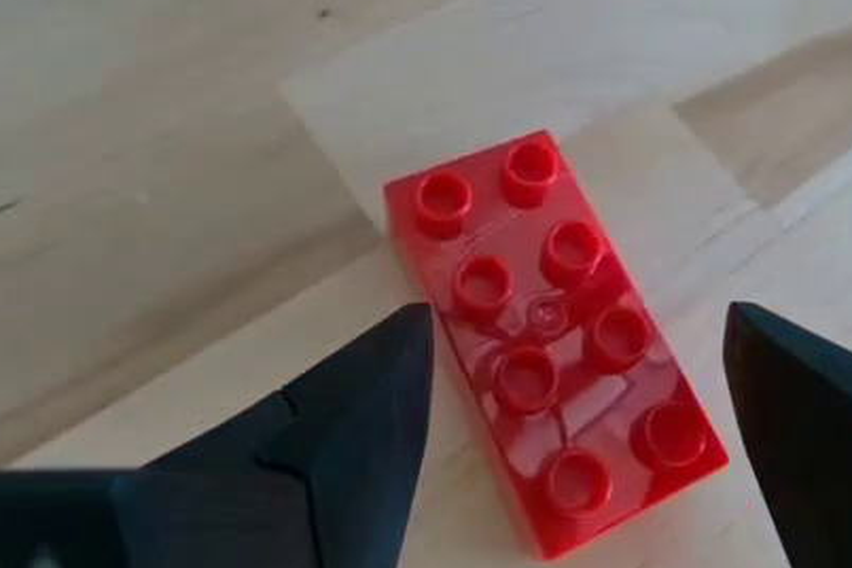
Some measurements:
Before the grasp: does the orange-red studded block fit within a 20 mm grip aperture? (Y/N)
N

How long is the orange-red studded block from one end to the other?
around 61 mm

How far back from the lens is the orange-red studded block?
around 102 mm

